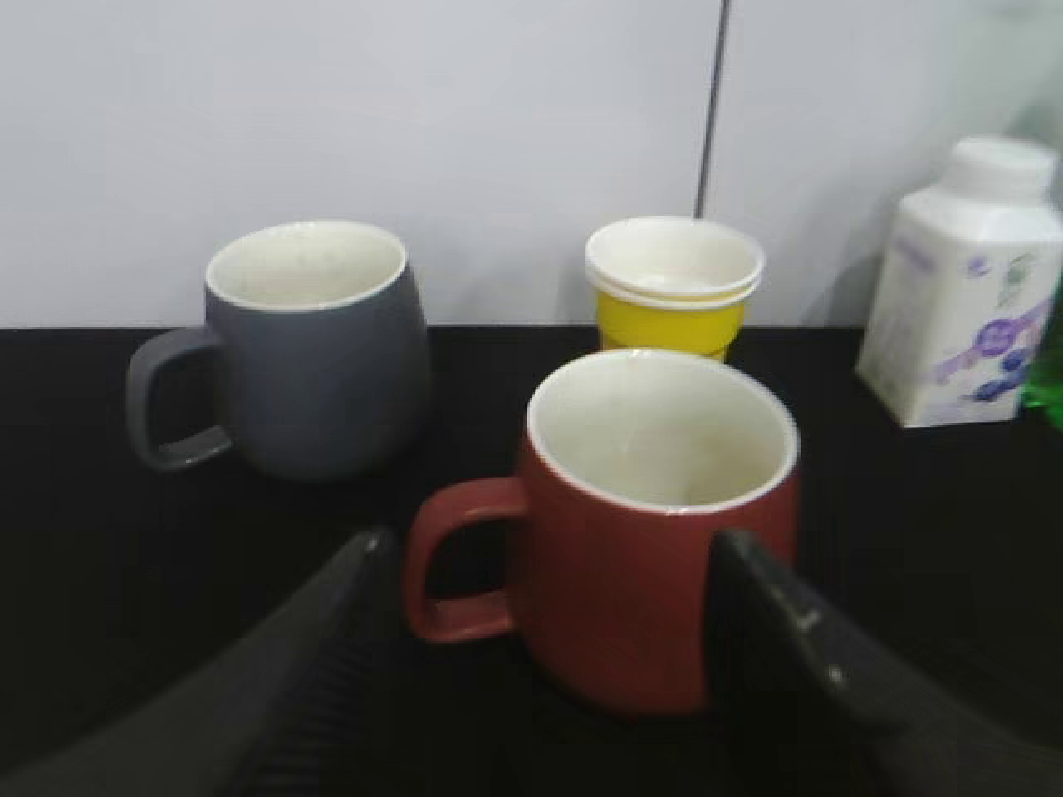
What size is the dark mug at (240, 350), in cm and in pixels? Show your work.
Actual span ≈ 10.7 cm
Opposite edges: (138, 350), (426, 350)
Span in the image = 426 - 138 = 288 px
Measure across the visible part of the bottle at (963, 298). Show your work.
Actual span ≈ 12.6 cm
Opposite edges: (932, 424), (1004, 137)
Span in the image = √((1004 - 932)² + (424 - 137)²) = 296 px
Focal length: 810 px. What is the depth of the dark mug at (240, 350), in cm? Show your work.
Depth = focal length × actual span / span in the image = 810 × 10.7 / 288 = 30.1 cm
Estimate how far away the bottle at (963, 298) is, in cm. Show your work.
Depth = focal length × actual span / span in the image = 810 × 12.6 / 296 = 34.5 cm
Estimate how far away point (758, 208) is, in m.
0.411
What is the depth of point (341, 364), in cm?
30.8
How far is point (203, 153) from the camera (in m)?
0.393
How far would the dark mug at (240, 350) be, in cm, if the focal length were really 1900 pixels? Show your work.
Depth = focal length × actual span / span in the image = 1900 × 10.7 / 288 = 70.6 cm
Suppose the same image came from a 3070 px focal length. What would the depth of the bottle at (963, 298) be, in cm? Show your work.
Depth = focal length × actual span / span in the image = 3070 × 12.6 / 296 = 130.7 cm
